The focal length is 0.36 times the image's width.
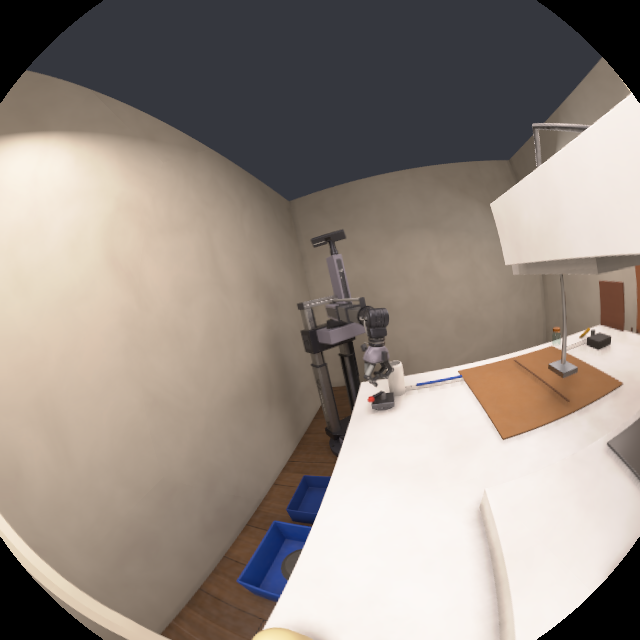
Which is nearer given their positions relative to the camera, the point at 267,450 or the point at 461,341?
the point at 267,450

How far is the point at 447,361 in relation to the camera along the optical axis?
8.574ft

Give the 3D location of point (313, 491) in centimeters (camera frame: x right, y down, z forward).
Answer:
(-4.3, 114.5, 126.2)

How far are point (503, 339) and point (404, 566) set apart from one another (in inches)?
120.99

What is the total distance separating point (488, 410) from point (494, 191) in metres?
2.96

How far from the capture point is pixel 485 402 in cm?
64.7

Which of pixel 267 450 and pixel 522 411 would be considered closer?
pixel 522 411

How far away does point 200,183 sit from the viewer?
1242 mm

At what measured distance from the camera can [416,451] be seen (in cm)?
56.0

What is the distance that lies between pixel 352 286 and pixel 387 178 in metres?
1.47

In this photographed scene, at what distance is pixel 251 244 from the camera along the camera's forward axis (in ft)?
5.93

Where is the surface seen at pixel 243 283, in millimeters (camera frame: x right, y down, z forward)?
(-558, -266, 1623)

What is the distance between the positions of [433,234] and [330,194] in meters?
1.38

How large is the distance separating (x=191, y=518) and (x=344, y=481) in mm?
882

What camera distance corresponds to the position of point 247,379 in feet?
4.80

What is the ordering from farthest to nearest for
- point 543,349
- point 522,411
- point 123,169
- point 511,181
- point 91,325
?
point 511,181
point 543,349
point 123,169
point 91,325
point 522,411

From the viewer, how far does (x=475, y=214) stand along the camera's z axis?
2.22m

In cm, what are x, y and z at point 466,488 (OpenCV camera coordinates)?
(33.8, 38.8, 36.1)

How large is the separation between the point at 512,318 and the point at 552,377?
2316 millimetres

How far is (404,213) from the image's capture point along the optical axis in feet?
8.14

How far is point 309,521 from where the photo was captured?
38.59 inches

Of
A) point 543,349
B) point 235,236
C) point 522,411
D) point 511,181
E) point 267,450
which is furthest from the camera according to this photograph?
point 511,181
